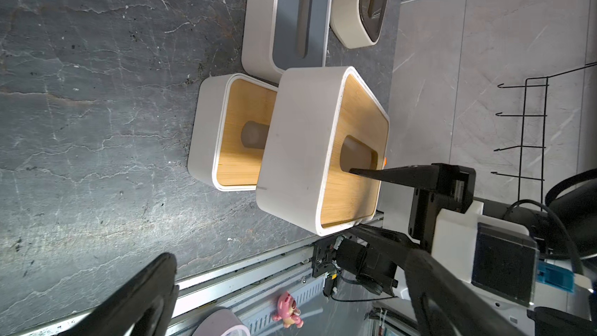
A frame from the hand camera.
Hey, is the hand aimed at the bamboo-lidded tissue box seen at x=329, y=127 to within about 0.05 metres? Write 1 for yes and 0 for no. 1
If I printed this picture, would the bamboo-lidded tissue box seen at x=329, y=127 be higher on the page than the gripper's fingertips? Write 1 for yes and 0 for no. 1.
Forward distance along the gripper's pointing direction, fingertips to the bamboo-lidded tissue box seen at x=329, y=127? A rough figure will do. That'd be 0.09 metres.
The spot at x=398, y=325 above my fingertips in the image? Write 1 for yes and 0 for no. 0.
